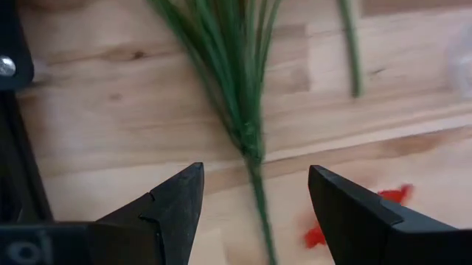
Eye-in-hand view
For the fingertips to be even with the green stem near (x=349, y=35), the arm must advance 9.0 centimeters.
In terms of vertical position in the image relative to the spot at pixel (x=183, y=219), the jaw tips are further up.
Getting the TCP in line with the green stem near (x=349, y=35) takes 7.1 centimeters right and 6.4 centimeters up.
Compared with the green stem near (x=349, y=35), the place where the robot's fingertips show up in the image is lower.
